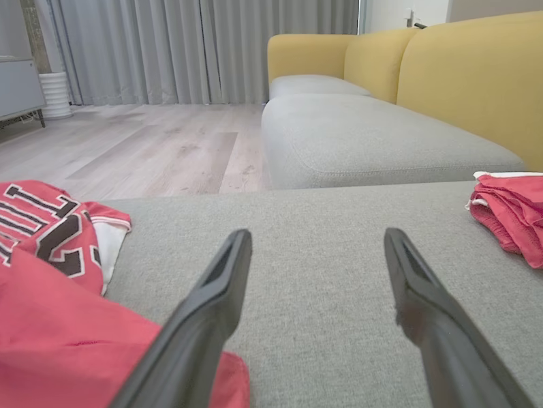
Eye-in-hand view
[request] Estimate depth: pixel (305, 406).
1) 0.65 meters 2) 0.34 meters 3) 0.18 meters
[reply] 3) 0.18 meters
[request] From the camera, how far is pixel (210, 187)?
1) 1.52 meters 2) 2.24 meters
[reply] 1) 1.52 meters
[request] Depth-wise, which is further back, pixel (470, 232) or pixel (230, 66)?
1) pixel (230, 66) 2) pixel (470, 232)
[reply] 1) pixel (230, 66)
